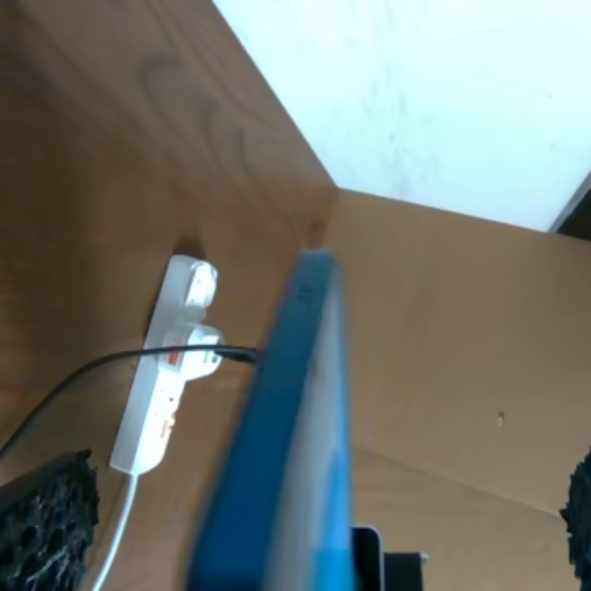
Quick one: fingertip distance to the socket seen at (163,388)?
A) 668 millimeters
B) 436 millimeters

B) 436 millimeters

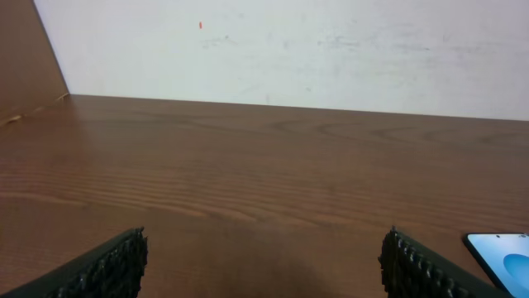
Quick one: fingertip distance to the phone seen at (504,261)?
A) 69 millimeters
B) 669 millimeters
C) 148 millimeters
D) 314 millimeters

D) 314 millimeters

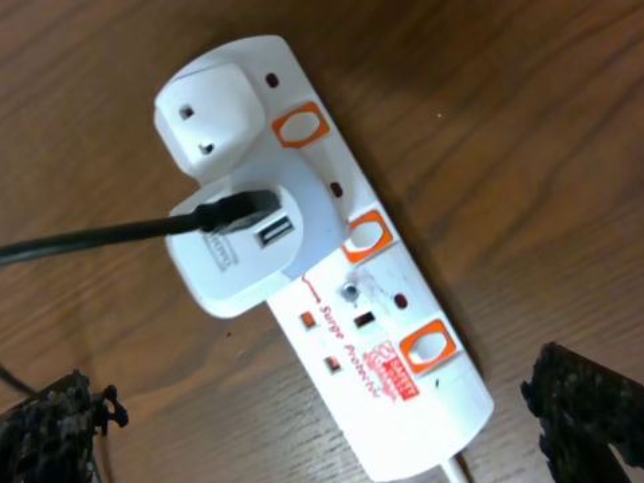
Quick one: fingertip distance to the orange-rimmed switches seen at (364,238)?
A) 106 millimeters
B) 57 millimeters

A) 106 millimeters

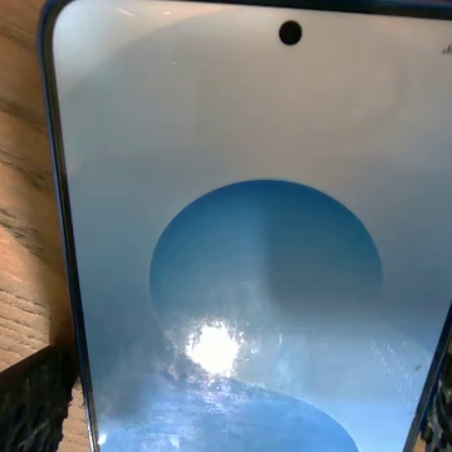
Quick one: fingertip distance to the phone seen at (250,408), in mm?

9 millimeters

